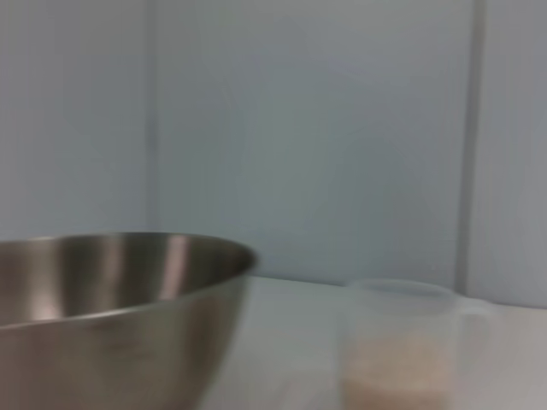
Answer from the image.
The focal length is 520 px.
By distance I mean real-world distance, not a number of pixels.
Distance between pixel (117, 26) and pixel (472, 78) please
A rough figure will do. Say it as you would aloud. forty-five centimetres
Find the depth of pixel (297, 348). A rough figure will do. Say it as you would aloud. forty-one centimetres
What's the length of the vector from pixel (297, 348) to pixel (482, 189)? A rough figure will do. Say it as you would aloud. twenty-five centimetres
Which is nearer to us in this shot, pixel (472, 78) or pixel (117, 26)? pixel (472, 78)
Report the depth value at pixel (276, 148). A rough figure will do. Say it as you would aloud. sixty-one centimetres
